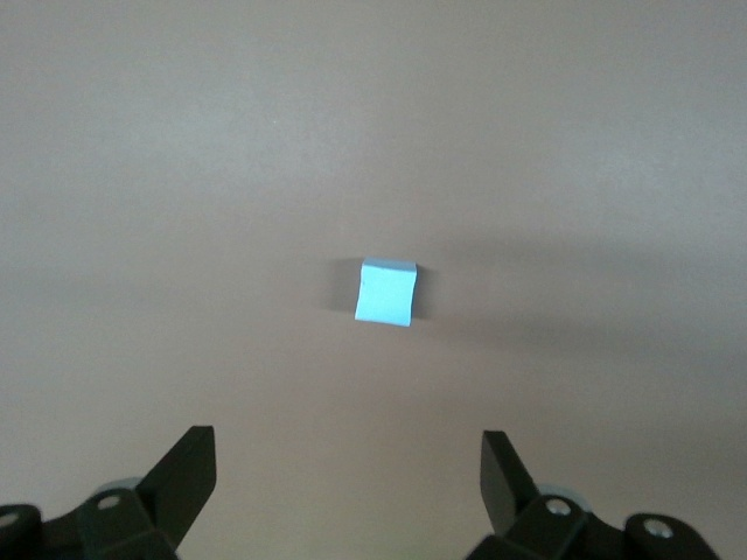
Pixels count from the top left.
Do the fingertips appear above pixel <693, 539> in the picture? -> Yes.
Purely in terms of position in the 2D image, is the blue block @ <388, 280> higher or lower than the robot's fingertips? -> In the 2D image, the blue block @ <388, 280> appears higher than the robot's fingertips.
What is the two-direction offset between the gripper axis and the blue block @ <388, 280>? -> You'd move 0.8 in to the right and 1.5 in up.
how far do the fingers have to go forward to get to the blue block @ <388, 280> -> Approx. 12.6 in.
